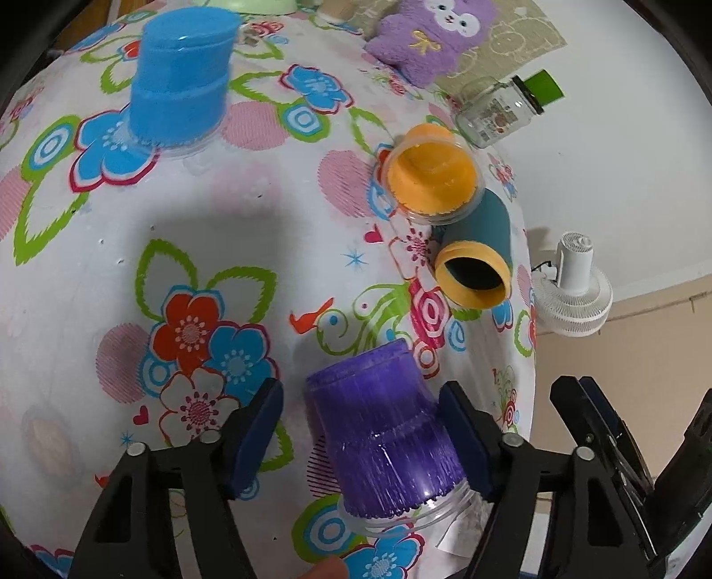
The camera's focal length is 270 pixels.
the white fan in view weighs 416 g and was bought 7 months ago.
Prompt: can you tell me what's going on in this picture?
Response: a black gripper is reaching around a purple cup-like container on a table with a colourful flowery cloth, with other containers and a plush toy further back.

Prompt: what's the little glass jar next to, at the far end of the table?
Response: the plush toy

Prompt: Compute the depth of the spot at pixel column 326, row 331 in camera coordinates.
Response: Somewhere near 15.5 centimetres.

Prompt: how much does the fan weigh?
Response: 416 g

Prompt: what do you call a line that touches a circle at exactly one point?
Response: it's called a tangent.

Prompt: What's the depth of the spot at pixel column 563, row 157 in this frame?
Response: 42.3 centimetres.

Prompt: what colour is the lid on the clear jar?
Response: green

Prompt: Compare the purple cup at column 383, row 432 with the spot at pixel column 216, row 130: which one is closer to the camera?
Response: I'd say the purple cup at column 383, row 432.

